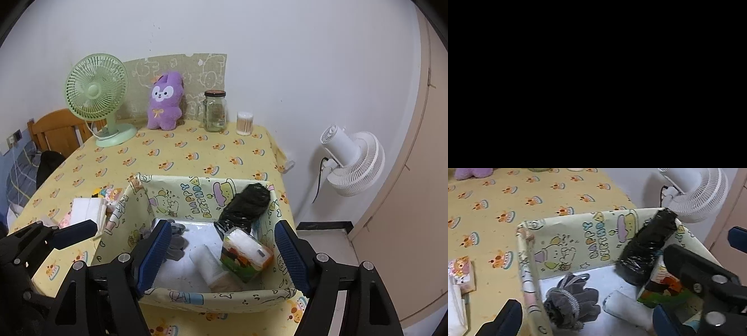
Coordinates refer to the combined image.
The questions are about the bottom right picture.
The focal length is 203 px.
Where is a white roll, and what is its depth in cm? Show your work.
Pixel: (626, 308)
Opposite edges: (627, 322), (638, 302)
Span in pixels = √((638 - 627)² + (322 - 302)²) = 23 px
Physical span ≈ 2.6 cm
Depth = focal length · physical span / span in pixels = 203 · 2.6 / 23 = 22.9 cm
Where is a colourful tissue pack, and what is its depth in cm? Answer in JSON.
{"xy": [666, 288], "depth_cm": 21.4}
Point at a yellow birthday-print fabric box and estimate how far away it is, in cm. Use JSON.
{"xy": [538, 292], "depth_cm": 15.1}
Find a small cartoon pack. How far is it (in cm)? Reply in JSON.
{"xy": [459, 272], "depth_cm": 22.9}
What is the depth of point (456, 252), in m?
0.283
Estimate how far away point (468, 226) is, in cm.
33.4
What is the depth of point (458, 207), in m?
0.378
